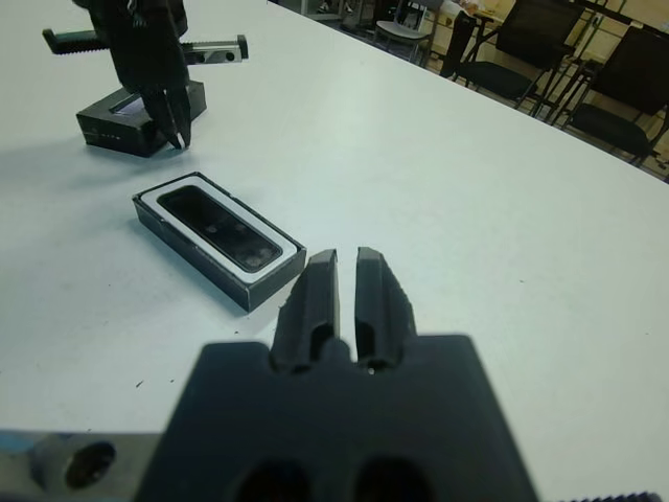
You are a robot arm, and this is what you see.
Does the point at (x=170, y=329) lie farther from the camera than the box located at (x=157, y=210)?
no

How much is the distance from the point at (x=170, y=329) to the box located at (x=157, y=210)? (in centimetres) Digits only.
7.7

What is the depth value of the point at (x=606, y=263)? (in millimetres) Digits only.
290

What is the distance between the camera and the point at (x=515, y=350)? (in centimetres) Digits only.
20.3

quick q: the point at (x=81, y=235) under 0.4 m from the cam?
yes

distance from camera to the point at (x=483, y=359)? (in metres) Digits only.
0.194

